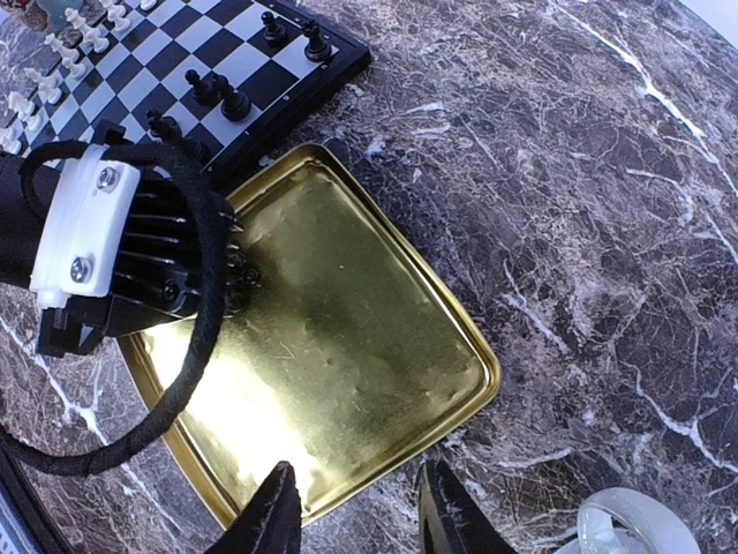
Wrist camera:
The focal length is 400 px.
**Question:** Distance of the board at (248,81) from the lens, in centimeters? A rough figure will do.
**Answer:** It's roughly 23 centimeters from the lens.

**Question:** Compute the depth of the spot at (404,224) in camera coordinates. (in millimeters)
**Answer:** 216 millimeters, roughly.

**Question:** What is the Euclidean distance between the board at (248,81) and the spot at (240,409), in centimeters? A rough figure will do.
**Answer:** About 20 centimeters apart.

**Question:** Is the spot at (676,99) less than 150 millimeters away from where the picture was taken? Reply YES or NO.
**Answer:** NO

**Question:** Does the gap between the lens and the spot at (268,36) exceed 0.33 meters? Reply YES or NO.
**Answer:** NO

